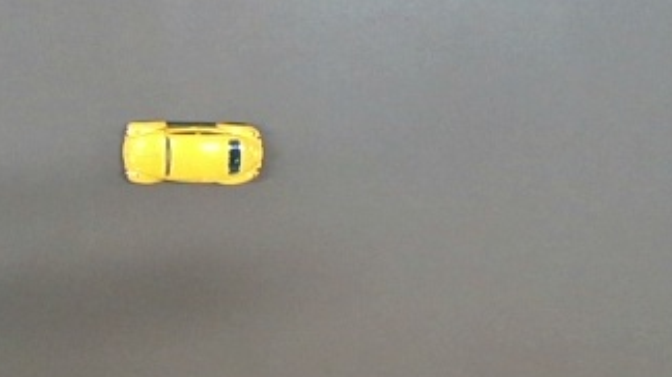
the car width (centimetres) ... 4.3
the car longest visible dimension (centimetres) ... 10.6
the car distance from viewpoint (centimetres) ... 59.0
